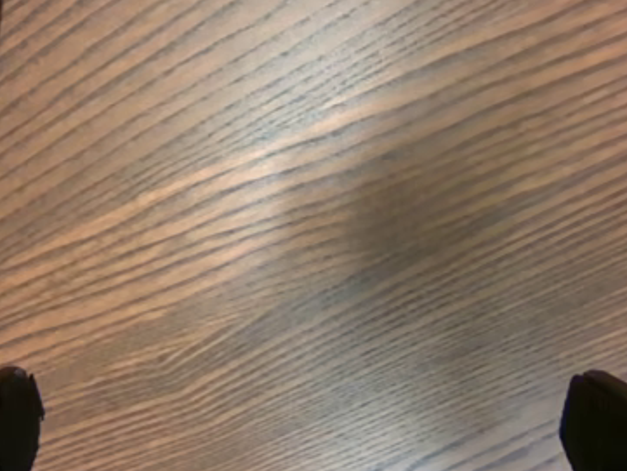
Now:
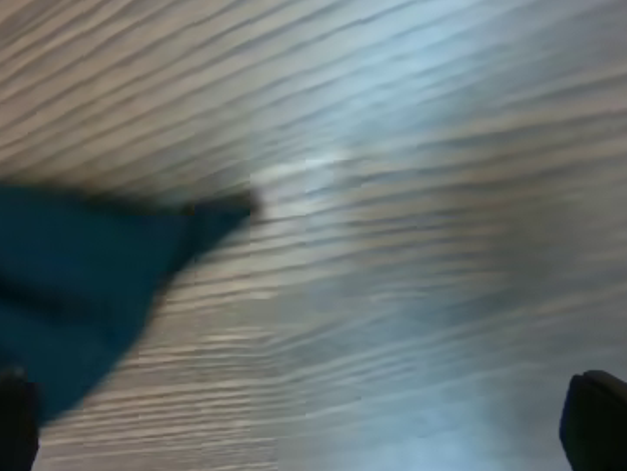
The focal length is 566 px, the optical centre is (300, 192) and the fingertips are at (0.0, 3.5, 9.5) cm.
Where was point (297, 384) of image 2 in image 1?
[201, 393]
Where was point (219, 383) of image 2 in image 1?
[130, 408]
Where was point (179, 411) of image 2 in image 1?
[96, 444]
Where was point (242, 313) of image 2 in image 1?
[140, 336]
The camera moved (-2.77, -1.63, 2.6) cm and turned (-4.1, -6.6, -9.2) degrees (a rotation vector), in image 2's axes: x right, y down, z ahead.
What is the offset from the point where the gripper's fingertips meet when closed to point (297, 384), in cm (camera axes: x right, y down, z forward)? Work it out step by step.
Same point in image 1: (201, 393)
Lens distortion: small
With the camera's turn undone = (201, 393) rotated by (4.1, 6.6, 9.2) degrees = (242, 333)
Parallax in x = 242 − 297 = -55 px
Pixels from centre = 242 − 300 = -58 px
Depth = (focal length × move right − pixels from centre × move ahead) / parallax = (566 × (-2.77) − (-58) × 2.6) / (-55) = (-1567.82 − (-150.8)) / (-55) = -1417.02 / (-55) = 25.8 cm
Right of the camera = (x − centre x) × depth / focal length = (297 − 300) × 25.8 / 566 = -0.1 cm
Down from the camera = (y − centre y) × depth / focal length = (384 − 192) × 25.8 / 566 = 8.8 cm
From the fingertips = (right, down, depth) − fingertips = (-0.1, 8.8, 25.8) − (0.0, 3.5, 9.5) = (-0.1, 5.3, 16.3) cm
Between the fingers? no
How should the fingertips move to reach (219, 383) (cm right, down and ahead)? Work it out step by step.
Same point in image 1: (130, 408)
Lens distortion: small
With the camera's turn undone = (130, 408) rotated by (4.1, 6.6, 9.2) degrees = (175, 334)
Parallax in y = 334 − 383 = -49 px
Pixels from centre = 334 − 192 = 142 px
Depth = (focal length × move down − pixels from centre × move ahead) / parallax = (566 × (-1.63) − 142 × 2.6) / (-49) = (-922.58 − 369.2) / (-49) = -1291.78 / (-49) = 26.4 cm
Right of the camera = (x − centre x) × depth / focal length = (219 − 300) × 26.4 / 566 = -3.8 cm
Down from the camera = (y − centre y) × depth / focal length = (383 − 192) × 26.4 / 566 = 8.9 cm
From the fingertips = (right, down, depth) − fingertips = (-3.8, 8.9, 26.4) − (0.0, 3.5, 9.5) = (-3.8, 5.4, 16.9) cm
Between the fingers? no
